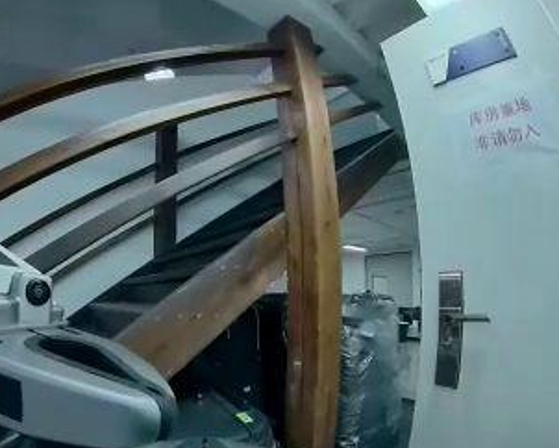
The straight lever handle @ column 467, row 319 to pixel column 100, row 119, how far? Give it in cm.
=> About 265.4 centimeters
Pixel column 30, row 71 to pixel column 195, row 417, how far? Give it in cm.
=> About 282.8 centimeters
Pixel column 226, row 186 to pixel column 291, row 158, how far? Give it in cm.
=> About 168.7 centimeters
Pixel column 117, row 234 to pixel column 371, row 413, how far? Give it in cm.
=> About 216.7 centimeters
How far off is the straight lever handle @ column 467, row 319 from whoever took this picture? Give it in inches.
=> About 28.9 inches
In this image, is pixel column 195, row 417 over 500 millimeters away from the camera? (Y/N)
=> Y
